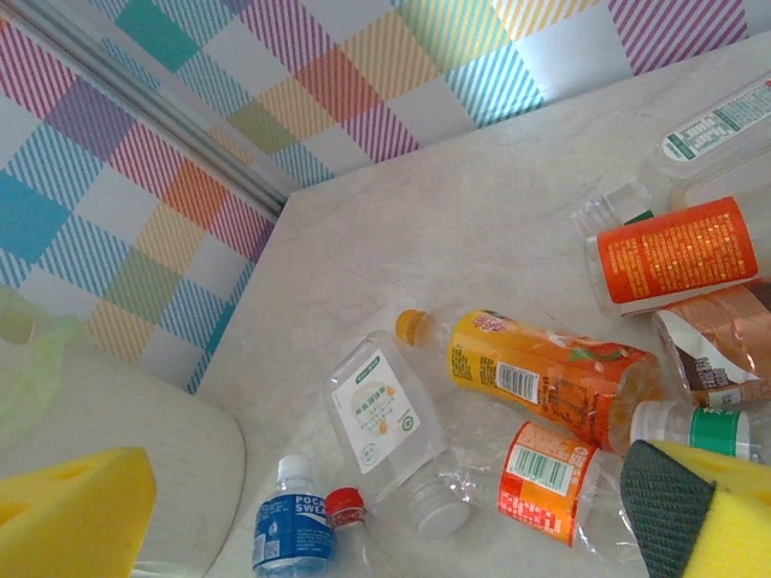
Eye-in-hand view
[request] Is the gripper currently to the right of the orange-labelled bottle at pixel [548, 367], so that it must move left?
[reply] No
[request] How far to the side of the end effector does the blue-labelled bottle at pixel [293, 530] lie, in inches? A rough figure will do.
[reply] 3 in left.
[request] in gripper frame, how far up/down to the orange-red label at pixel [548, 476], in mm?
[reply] The up/down move of the end effector in its own frame that lines it up with the orange-red label at pixel [548, 476] is 127 mm down.
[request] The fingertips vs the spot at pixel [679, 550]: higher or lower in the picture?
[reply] The fingertips are higher in the picture.
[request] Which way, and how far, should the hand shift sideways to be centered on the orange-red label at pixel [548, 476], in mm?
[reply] Roughly 88 mm right.
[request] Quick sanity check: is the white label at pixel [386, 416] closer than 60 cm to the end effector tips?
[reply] Yes
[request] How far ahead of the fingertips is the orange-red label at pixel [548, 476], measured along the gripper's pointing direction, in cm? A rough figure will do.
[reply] 11 cm ahead.
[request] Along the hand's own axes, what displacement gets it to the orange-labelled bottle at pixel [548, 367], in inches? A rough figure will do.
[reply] Shift 4 in right, 4 in down and 7 in forward.
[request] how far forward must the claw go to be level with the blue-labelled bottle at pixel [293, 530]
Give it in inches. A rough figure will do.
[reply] Looks like 7 in.
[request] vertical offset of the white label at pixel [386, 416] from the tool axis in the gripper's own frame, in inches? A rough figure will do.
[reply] The gripper's vertical error to the white label at pixel [386, 416], expressed in its own frame, is 7 in down.
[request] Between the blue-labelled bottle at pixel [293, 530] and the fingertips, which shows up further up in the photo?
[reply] The fingertips are further up in the photo.
